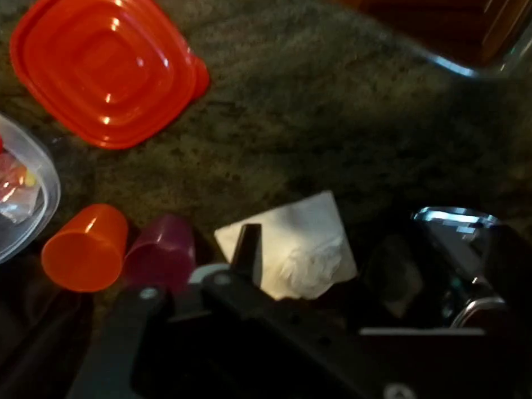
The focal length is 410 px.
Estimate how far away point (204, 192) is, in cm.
50.1
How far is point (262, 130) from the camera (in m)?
0.478
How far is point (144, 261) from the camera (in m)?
0.440
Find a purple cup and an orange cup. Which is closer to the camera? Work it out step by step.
Purple cup: at (162, 249), depth ≈ 43.3 cm
Orange cup: at (85, 249), depth ≈ 47.7 cm
Comparison: 43.3 < 47.7
Answer: purple cup
